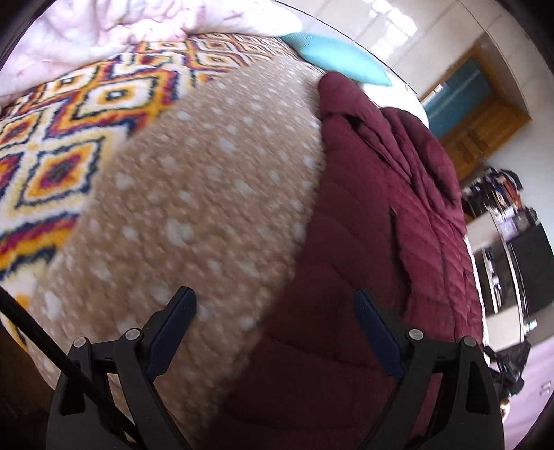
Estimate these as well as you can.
Point to a blue pillow. Don't guess: give not visible if it isn't shown.
(x=339, y=58)
Using depth, how far is the maroon quilted jacket located at (x=381, y=207) from the spot at (x=160, y=147)? Don't guess: give not visible if it isn't shown.
230 mm
What depth does the camera see the spot at (x=265, y=116) at?
230 mm
